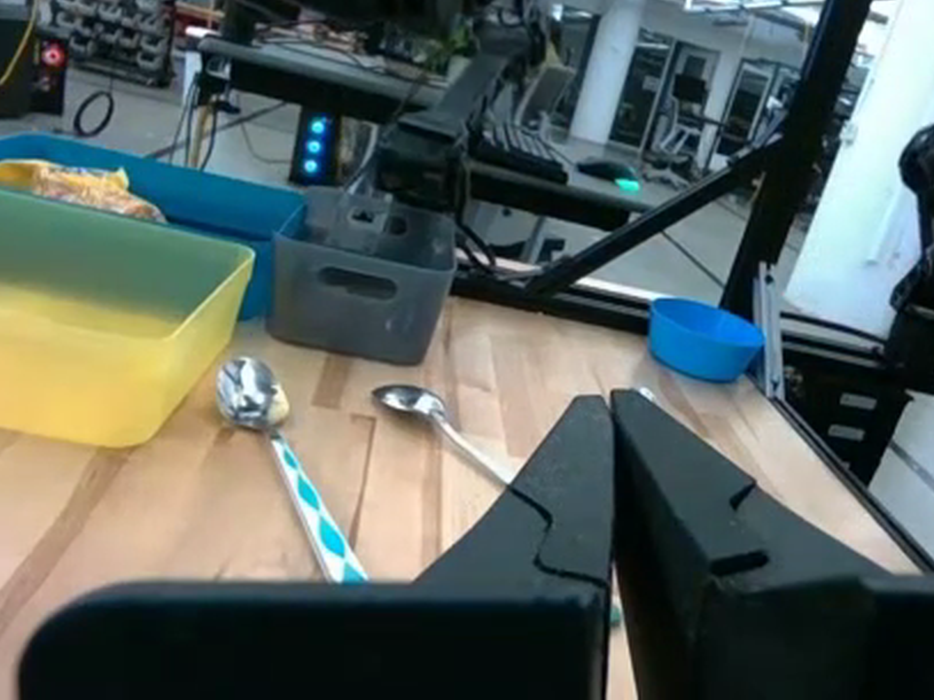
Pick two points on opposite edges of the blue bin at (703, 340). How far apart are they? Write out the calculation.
Physical size ≈ 10.2 cm
Edges: (650, 322), (751, 359)
Size in the image = √((751 − 650)² + (359 − 322)²) = 108 px
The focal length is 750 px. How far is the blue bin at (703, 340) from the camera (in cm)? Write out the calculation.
Distance from the camera = focal length × physical size / size in the image = 750 × 10.2 / 108 = 70.8 cm
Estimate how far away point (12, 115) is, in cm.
375.3
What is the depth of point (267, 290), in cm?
57.3
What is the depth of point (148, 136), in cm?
383.3
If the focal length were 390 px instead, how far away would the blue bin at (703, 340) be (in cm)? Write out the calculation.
Distance from the camera = focal length × physical size / size in the image = 390 × 10.2 / 108 = 36.8 cm
